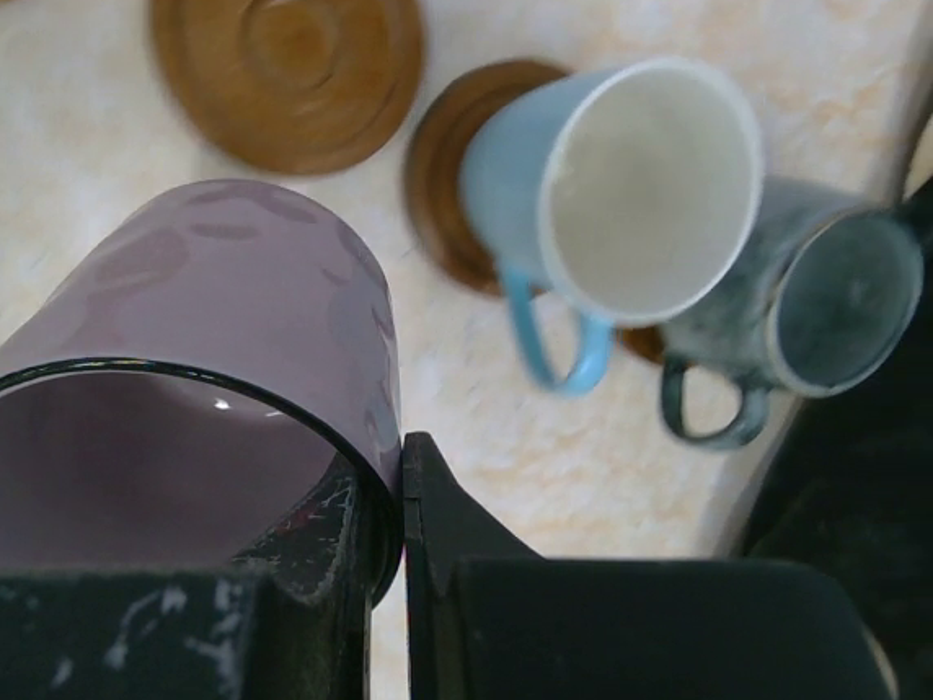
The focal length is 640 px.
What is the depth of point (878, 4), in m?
0.333
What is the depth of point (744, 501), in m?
0.418
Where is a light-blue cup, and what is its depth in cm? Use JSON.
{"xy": [609, 186], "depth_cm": 27.3}
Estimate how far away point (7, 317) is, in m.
0.263
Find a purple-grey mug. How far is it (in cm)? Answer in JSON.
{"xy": [203, 287], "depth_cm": 11.4}
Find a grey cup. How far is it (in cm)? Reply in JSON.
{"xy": [814, 304], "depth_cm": 31.1}
